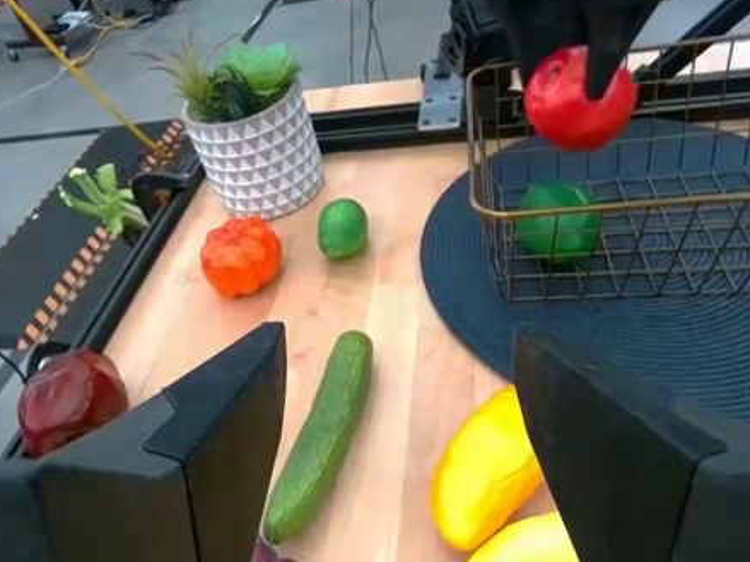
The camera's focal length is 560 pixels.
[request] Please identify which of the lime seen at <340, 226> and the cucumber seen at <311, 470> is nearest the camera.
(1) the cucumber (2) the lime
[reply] 1
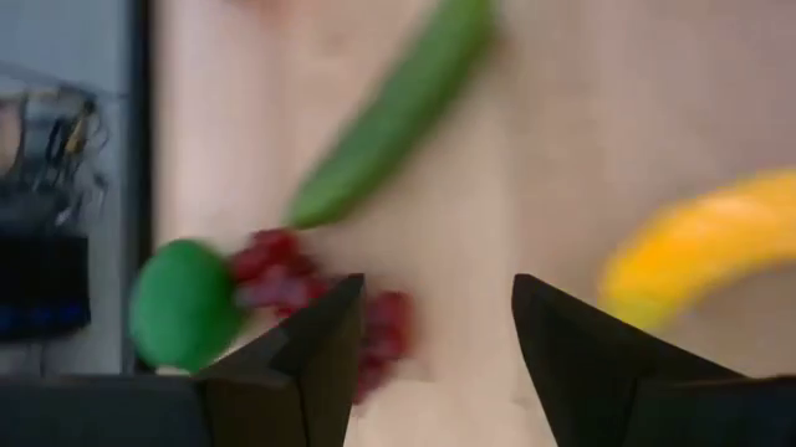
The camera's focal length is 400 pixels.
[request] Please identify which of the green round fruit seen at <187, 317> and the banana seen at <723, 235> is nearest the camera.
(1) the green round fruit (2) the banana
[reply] 2
